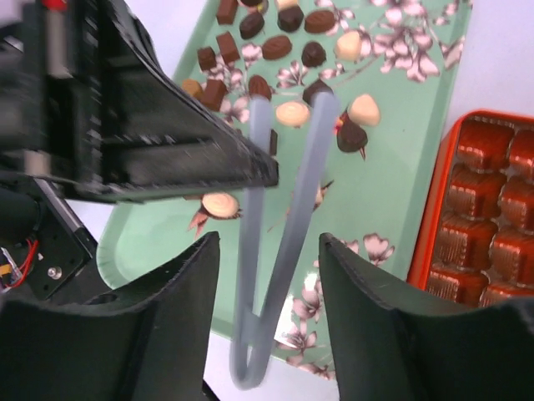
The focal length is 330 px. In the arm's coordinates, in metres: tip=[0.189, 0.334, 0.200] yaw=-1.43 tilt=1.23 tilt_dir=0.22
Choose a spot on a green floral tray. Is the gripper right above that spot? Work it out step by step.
Green floral tray: pixel (371, 205)
Spot straight below the gripper: (308, 278)
Offset right in the picture ≈ 0.065 m
Offset up in the picture ≈ 0.070 m
Picture right, in the arm's axes = (cos(yaw), sin(yaw)) = (cos(-1.43), sin(-1.43)) = (0.140, -0.990)
Picture up, in the arm's axes = (-sin(yaw), cos(yaw)) = (0.990, 0.140)
Move = offset right * picture right + offset up * picture up = 0.065 * (0.140, -0.990) + 0.070 * (0.990, 0.140) = (0.078, -0.055) m
Goal = tip + move = (0.189, 0.334) + (0.078, -0.055) = (0.267, 0.279) m
Distance to move = sqrt(0.078^2 + (-0.055)^2) = 0.095 m
Lined up (within 0.02 m)? 0.095 >= 0.02, so no
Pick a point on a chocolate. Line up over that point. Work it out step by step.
Chocolate: pixel (314, 54)
Spot straight below the gripper: (308, 278)
Offset right in the picture ≈ 0.019 m
Offset up in the picture ≈ 0.242 m
Picture right, in the arm's axes = (cos(yaw), sin(yaw)) = (cos(-1.43), sin(-1.43)) = (0.140, -0.990)
Picture up, in the arm's axes = (-sin(yaw), cos(yaw)) = (0.990, 0.140)
Move = offset right * picture right + offset up * picture up = 0.019 * (0.140, -0.990) + 0.242 * (0.990, 0.140) = (0.242, 0.015) m
Goal = tip + move = (0.189, 0.334) + (0.242, 0.015) = (0.431, 0.349) m
Distance to move = sqrt(0.242^2 + 0.015^2) = 0.242 m
Already lined up (within 0.02 m)? 0.242 >= 0.02, so no
